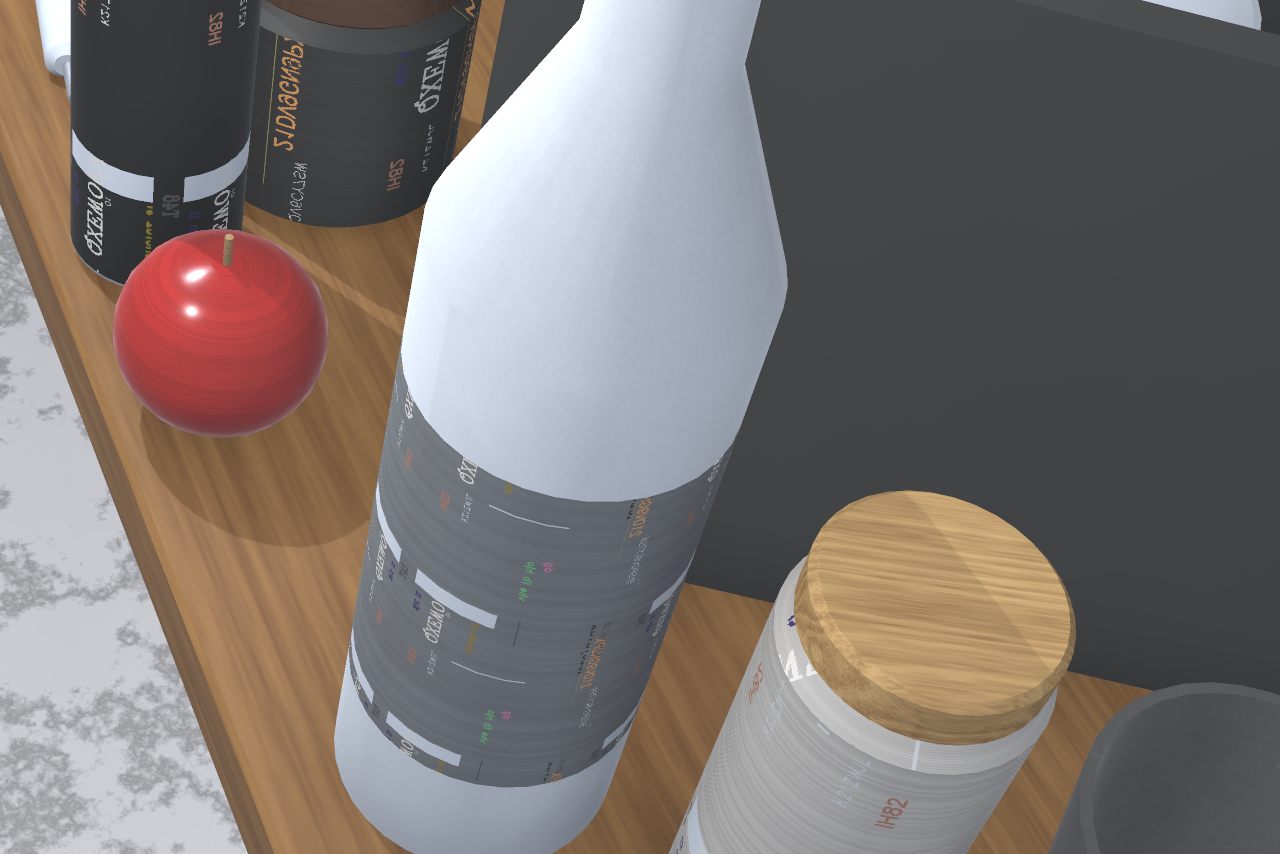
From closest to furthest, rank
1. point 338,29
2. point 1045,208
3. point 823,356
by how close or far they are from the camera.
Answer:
point 1045,208 → point 823,356 → point 338,29

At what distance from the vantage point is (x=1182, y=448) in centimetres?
53.5

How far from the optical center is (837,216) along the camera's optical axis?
0.493 m

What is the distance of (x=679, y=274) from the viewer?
0.382 meters

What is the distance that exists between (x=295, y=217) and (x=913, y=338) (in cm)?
23.5

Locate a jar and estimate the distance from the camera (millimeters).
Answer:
(888, 687), 407 millimeters

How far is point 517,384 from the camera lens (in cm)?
39.3

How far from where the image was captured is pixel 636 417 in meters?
0.397

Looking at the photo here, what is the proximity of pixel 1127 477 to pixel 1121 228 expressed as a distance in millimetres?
88

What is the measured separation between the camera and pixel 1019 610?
1.398 ft

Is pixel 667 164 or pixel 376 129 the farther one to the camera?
pixel 376 129

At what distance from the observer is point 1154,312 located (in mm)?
503

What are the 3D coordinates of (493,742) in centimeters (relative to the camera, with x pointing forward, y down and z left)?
(47.9, 7.5, 3.5)

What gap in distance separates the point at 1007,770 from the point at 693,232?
138 mm

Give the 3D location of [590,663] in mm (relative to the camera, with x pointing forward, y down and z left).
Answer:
(461, 54, 11)

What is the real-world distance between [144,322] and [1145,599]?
0.295 m

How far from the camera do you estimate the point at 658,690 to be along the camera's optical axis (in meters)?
0.572

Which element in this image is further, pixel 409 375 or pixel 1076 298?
pixel 1076 298
